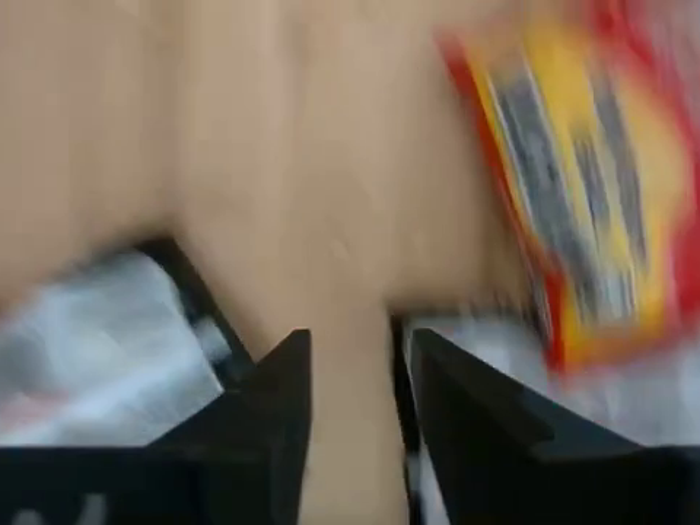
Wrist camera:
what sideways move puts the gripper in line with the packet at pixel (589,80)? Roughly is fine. 77 mm right to line up with the packet at pixel (589,80).
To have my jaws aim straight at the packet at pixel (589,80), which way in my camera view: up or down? Nudge it up.
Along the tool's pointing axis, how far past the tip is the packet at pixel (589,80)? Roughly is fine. The packet at pixel (589,80) is 69 mm ahead.
